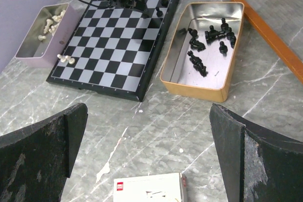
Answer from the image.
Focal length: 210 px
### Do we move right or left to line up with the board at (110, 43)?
left

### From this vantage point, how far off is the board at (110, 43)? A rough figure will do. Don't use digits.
twenty-one inches

